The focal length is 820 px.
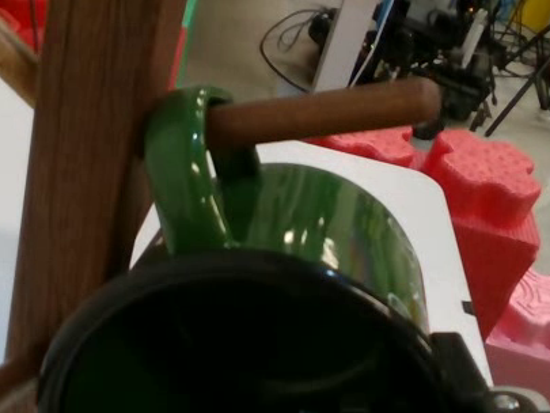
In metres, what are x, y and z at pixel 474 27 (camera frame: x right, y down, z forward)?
(0.486, -0.435, 2.029)

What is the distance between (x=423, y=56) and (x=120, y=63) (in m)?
1.96

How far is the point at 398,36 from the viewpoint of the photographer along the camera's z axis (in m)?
2.02

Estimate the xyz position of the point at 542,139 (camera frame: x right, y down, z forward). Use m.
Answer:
(0.721, -0.181, 2.232)

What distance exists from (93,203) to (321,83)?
1.18m

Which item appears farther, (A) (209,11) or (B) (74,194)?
(A) (209,11)

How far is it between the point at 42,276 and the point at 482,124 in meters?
2.06

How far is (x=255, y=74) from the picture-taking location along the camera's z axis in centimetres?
217.9

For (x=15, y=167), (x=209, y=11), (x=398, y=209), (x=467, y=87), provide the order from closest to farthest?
(x=15, y=167) → (x=398, y=209) → (x=467, y=87) → (x=209, y=11)

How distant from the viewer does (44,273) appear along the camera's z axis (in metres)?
0.21

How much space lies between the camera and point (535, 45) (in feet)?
8.64

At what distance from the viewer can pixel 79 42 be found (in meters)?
0.18

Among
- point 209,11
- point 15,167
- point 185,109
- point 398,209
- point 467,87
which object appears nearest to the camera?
point 185,109

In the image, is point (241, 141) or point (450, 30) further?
point (450, 30)

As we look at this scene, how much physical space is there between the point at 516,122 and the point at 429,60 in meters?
0.37

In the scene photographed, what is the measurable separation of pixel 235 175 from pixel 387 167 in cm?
59.5

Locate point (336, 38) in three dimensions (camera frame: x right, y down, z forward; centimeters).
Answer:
(9.6, -26.4, 130.7)

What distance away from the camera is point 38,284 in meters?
0.22

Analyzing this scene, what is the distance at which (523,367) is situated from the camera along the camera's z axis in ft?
3.25

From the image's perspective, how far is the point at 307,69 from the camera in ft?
7.48

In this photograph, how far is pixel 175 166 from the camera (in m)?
0.17

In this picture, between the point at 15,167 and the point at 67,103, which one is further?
the point at 15,167

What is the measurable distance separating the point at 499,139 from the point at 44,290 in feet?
6.75
